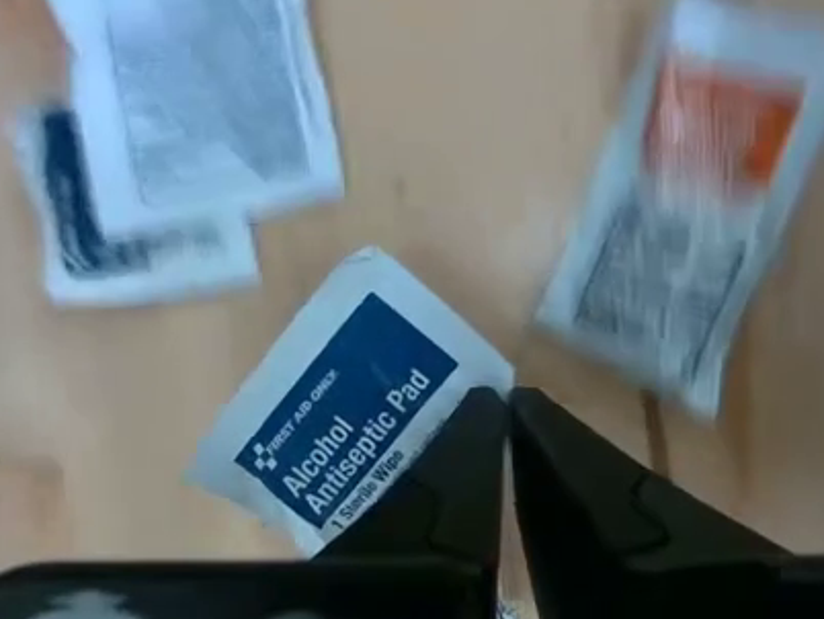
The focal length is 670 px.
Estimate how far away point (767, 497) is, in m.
0.119
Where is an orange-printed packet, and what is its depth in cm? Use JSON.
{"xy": [734, 97], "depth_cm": 10.5}
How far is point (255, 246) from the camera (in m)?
0.136
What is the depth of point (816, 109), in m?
0.102
